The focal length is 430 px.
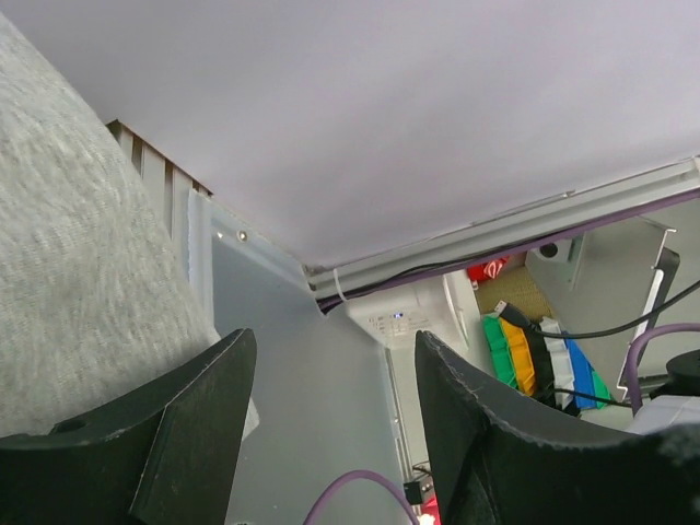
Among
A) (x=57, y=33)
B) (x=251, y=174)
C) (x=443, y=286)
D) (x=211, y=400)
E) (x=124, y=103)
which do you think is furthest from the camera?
(x=443, y=286)

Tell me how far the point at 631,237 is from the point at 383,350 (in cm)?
42.6

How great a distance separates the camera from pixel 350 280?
0.51 meters

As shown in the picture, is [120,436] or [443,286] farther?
[443,286]

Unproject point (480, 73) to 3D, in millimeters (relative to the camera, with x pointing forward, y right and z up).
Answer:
(273, 80, 124)

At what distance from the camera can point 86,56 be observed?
22.6 cm

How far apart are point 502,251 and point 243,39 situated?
0.34 metres

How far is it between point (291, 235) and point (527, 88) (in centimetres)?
25.6

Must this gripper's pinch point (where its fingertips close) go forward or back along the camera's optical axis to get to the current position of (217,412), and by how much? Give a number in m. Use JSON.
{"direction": "back", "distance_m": 0.043}

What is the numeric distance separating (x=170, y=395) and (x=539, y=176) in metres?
0.39

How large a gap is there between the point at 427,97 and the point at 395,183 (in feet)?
0.33

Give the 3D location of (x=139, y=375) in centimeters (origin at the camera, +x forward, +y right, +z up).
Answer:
(11.6, -6.0, -3.0)

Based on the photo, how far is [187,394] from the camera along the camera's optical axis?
88 mm

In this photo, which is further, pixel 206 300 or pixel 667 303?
pixel 667 303

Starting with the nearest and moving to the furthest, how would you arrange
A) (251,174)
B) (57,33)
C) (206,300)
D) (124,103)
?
(57,33) → (124,103) → (206,300) → (251,174)

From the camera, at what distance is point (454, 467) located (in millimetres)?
93

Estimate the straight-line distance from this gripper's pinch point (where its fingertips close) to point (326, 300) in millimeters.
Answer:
374

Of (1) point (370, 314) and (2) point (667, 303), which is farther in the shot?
(1) point (370, 314)

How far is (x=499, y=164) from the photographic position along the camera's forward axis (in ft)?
1.21

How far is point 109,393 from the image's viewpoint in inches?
4.30

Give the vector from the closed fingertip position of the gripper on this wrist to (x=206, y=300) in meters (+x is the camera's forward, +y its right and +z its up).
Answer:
(0.159, -0.101, 0.000)

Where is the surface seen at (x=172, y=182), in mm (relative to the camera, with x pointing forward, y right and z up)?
(310, -135, 61)

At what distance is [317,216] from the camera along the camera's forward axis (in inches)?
16.32

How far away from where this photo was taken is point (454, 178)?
15.07 inches

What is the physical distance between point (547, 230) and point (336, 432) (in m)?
0.31

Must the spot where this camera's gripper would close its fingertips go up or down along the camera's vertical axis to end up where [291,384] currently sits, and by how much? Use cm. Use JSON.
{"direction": "down", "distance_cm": 8.8}

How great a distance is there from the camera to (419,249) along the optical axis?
1.588 ft
